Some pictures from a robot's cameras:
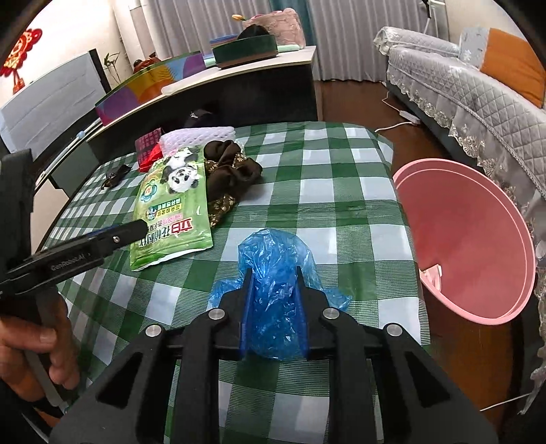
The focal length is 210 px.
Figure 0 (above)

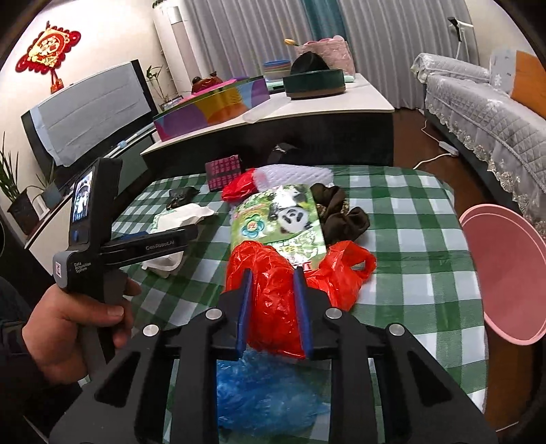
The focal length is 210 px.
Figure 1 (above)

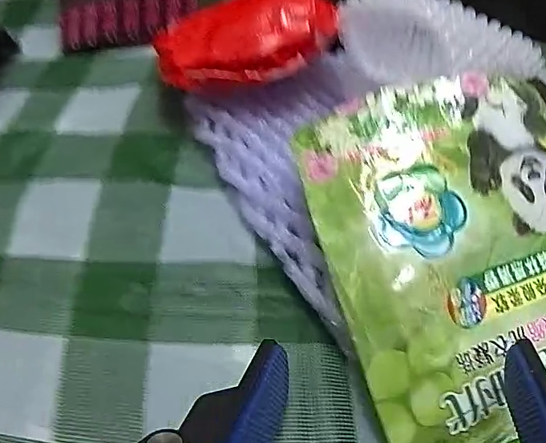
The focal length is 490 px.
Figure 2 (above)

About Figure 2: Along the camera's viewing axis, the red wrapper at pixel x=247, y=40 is 17.4cm out.
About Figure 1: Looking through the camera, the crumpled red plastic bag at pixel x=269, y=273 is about 11.5cm away.
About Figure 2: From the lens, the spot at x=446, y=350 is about 11.8cm away.
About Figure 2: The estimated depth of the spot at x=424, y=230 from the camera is 12.8cm.
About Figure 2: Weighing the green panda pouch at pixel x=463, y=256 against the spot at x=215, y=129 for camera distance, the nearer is the green panda pouch at pixel x=463, y=256.
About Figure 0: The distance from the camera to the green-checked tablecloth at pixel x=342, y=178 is 19.2cm.
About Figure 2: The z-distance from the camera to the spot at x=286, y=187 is 16.5cm.
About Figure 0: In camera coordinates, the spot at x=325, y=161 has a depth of 21.7cm.
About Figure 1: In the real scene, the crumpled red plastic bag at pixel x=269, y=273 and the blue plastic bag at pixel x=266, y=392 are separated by 10.2cm, point to point.
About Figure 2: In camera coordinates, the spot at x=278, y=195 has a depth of 16.4cm.
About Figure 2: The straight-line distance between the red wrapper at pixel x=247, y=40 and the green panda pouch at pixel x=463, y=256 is 11.0cm.
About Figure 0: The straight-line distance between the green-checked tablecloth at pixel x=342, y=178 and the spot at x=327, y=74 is 207.6cm.
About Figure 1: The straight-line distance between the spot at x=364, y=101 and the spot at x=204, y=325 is 37.2cm.
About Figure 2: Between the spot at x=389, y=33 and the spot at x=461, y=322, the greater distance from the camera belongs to the spot at x=389, y=33.
